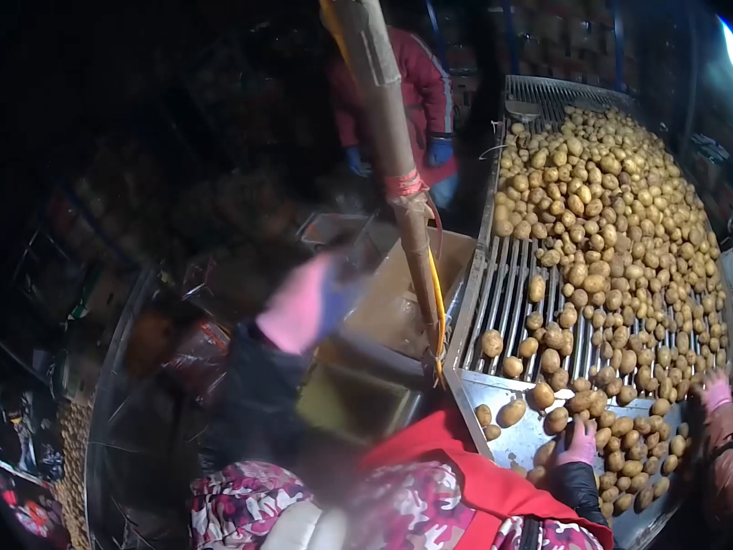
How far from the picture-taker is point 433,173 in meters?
1.254

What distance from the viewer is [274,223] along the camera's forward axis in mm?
2303

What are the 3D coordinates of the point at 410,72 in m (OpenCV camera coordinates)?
(0.176, -0.857, 0.956)

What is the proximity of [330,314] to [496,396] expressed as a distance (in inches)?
19.40

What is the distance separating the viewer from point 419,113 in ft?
3.512

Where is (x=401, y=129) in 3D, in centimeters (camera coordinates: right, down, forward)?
(2.7, -11.7, 20.5)

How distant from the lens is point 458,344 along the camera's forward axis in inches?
24.05

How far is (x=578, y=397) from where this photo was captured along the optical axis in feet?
1.537

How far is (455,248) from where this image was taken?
2.903ft

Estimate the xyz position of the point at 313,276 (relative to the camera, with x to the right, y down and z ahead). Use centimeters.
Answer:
(-5.7, 0.2, 30.1)

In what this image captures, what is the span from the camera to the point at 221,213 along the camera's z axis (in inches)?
94.09

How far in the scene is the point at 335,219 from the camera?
47.55 inches

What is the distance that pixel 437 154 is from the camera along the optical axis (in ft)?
3.787
